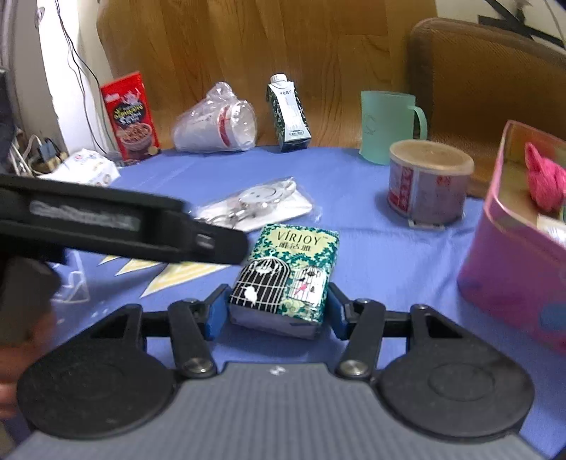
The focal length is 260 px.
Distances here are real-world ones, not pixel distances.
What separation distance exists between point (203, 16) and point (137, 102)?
0.223 meters

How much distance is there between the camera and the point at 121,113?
1.407 ft

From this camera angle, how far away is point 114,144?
681 mm

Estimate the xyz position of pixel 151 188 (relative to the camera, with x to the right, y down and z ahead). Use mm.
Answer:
(-183, -58, 357)

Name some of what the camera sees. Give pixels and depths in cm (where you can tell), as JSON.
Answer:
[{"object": "keyring", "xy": [255, 201]}, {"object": "green mug", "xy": [385, 124], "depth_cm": 31.4}, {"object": "milk carton", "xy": [288, 113], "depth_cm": 39.6}, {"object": "green patterned tissue pack", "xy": [288, 272], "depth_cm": 13.0}, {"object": "lidded can", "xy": [424, 184], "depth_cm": 19.7}, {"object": "red box", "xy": [129, 117], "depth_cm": 44.4}]

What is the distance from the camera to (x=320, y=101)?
17.15 inches

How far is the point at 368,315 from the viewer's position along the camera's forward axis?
8.6cm

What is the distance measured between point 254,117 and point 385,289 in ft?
1.321

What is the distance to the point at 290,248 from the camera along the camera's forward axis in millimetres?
140

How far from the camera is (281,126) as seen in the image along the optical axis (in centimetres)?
39.7

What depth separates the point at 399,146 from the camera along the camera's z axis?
0.235 m

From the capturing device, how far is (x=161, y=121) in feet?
1.912

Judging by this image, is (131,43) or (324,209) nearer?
(324,209)

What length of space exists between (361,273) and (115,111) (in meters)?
0.524

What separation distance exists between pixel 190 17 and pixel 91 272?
513mm

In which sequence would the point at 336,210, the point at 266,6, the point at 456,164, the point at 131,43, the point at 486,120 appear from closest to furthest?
the point at 456,164 → the point at 336,210 → the point at 486,120 → the point at 266,6 → the point at 131,43

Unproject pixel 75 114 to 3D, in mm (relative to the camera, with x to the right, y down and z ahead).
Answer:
(-613, -350, 582)

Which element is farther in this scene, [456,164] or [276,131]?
[276,131]
